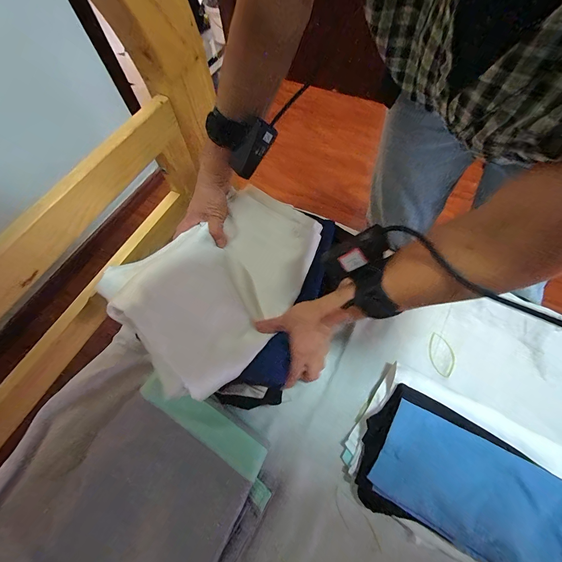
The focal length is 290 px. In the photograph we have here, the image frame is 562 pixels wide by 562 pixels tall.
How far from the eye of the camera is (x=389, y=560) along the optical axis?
1.281 ft

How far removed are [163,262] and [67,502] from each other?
368 millimetres

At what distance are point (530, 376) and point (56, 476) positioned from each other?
2.471ft

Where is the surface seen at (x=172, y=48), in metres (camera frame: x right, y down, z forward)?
(-0.142, -0.304, 0.378)

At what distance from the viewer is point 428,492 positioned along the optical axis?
37.1 cm

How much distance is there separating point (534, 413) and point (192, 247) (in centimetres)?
58.0

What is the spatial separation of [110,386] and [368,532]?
0.445 metres

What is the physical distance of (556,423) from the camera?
0.446 meters

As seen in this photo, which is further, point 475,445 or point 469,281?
point 475,445

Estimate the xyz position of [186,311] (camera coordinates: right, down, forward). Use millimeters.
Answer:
(-117, 38, 359)

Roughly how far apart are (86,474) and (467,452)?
533 mm

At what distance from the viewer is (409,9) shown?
207mm

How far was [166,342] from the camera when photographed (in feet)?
1.092

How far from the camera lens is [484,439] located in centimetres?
38.1

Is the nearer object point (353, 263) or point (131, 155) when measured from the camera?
point (353, 263)

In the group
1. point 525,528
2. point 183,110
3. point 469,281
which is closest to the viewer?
point 469,281

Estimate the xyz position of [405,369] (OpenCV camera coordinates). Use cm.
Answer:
(19.5, 13.8, 45.1)

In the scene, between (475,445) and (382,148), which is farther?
(382,148)

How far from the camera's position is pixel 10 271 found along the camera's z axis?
1.054ft

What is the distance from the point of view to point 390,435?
0.394 metres

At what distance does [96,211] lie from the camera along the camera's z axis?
1.276ft

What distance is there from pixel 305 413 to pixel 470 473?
8.94 inches

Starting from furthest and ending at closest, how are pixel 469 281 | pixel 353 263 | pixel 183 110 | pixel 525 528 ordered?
pixel 183 110 → pixel 525 528 → pixel 353 263 → pixel 469 281
